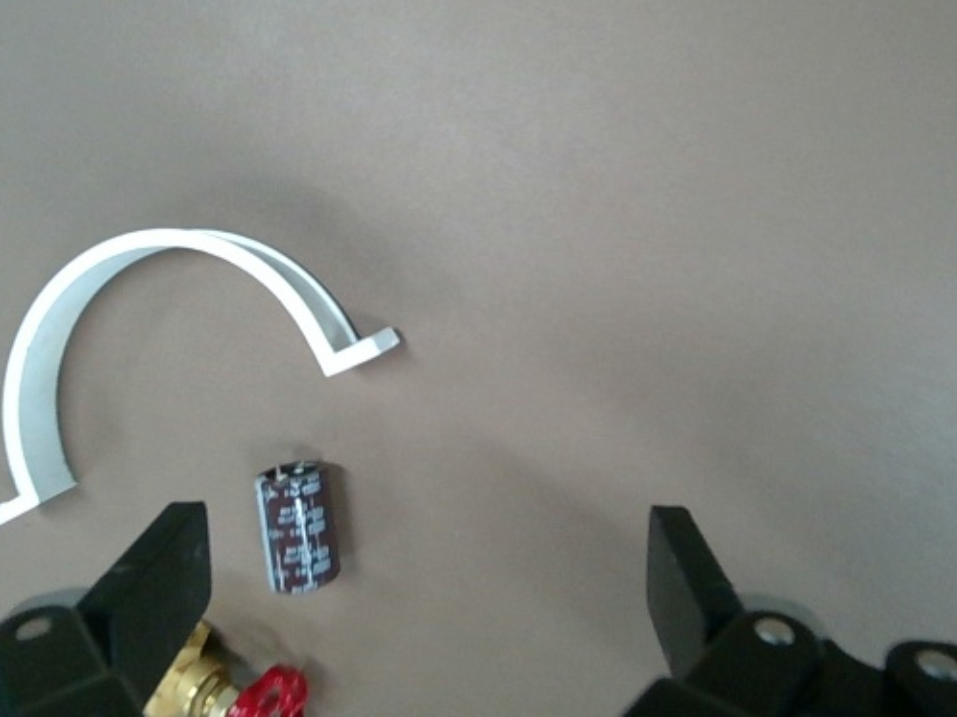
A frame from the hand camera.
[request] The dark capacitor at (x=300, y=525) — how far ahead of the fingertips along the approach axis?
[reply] 13.2 cm
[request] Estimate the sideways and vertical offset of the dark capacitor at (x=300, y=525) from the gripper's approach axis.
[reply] left by 6.0 cm / down by 5.6 cm
